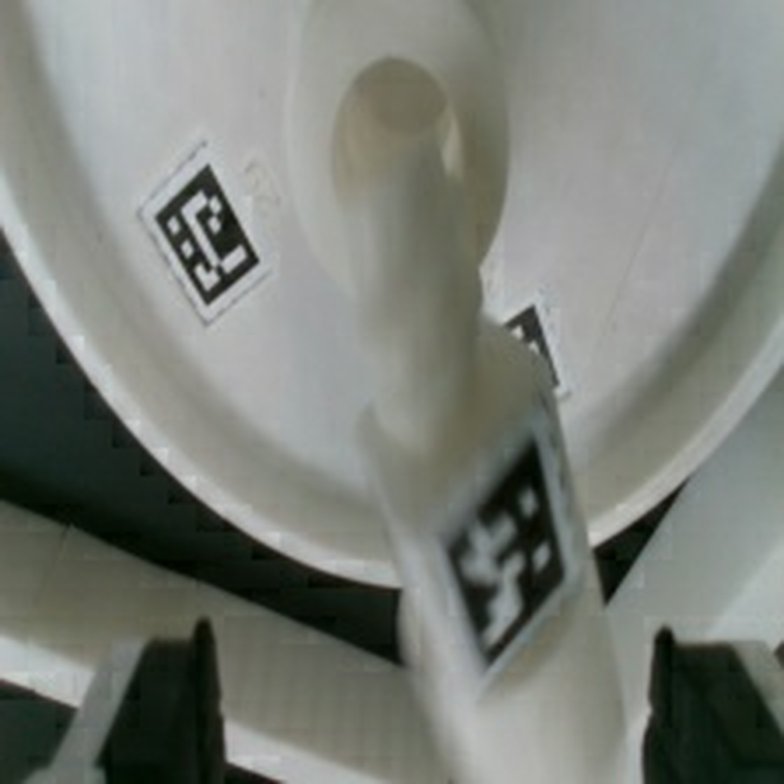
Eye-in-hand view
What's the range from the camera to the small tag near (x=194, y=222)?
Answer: The small tag near (x=194, y=222) sits 14.6 centimetres from the camera.
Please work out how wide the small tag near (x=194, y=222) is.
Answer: The real-world width of the small tag near (x=194, y=222) is close to 2.2 centimetres.
